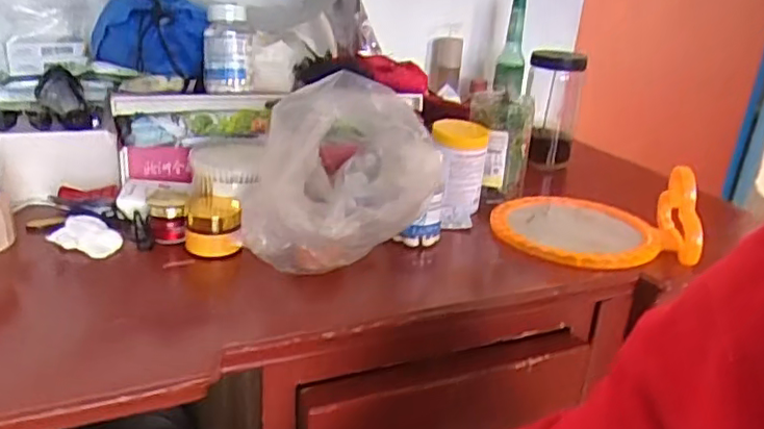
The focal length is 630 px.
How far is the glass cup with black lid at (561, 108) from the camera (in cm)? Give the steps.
Opposite edges: (561, 49), (539, 165)
Actual span ≈ 18.0 cm
Span in the image = sqrt((561 - 539)^2 + (165 - 49)^2) = 118 px
Depth = focal length * actual span / span in the image = 630 * 18.0 / 118 = 96.1 cm
